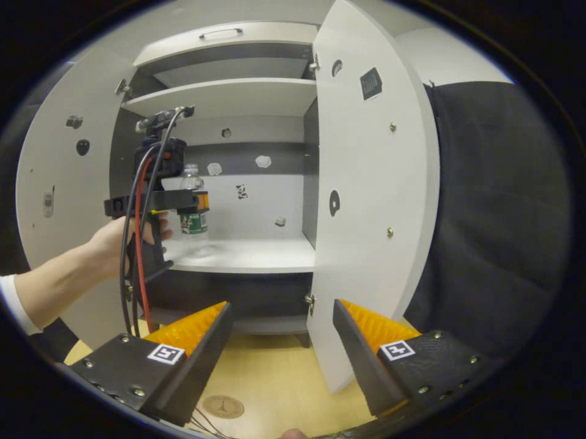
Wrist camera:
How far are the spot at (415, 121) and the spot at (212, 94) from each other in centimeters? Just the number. 49.7
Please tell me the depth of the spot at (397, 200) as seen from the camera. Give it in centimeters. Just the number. 14.7
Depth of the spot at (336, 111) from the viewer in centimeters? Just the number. 25.4
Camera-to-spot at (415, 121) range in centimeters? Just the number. 10.6
